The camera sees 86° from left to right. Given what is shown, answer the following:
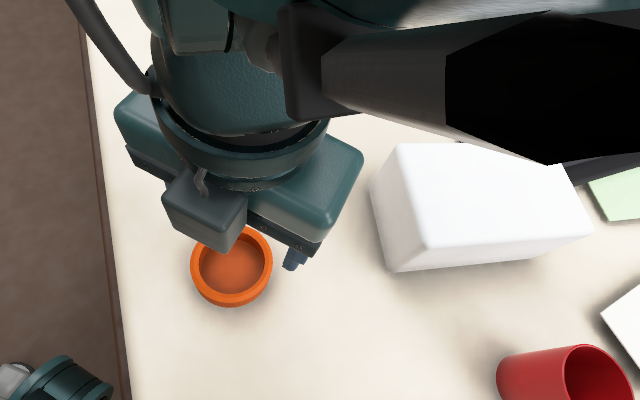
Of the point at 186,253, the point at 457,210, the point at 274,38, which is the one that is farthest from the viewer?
the point at 186,253

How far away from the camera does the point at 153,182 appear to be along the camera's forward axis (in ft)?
1.288

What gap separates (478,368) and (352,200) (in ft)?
0.769

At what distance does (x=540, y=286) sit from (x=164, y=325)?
1.461 ft

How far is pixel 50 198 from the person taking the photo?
1.073 metres

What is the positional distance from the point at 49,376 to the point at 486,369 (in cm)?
58.9

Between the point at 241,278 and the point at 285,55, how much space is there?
35.0cm

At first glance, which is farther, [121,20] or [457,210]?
[121,20]

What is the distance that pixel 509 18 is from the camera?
0.017 m

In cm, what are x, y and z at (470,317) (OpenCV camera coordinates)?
(17.5, 13.7, 40.1)

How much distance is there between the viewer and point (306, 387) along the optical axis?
13.11 inches

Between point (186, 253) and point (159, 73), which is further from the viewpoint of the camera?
point (186, 253)

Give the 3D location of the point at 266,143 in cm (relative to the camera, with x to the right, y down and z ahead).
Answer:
(-1.9, -2.0, 12.3)

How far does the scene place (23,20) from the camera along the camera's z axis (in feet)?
4.428

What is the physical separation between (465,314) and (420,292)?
58 mm

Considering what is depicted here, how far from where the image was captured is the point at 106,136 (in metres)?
0.407

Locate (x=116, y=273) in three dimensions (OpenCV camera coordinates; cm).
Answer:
(-20.8, 7.5, 35.1)

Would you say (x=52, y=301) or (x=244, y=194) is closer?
(x=244, y=194)

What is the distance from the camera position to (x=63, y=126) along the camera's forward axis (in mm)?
1188

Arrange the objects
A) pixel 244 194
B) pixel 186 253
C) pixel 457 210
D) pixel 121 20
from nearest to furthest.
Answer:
pixel 244 194, pixel 457 210, pixel 186 253, pixel 121 20

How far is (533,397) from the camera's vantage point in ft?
1.055

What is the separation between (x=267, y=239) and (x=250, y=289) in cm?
7.3

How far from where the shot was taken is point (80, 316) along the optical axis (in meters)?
0.950
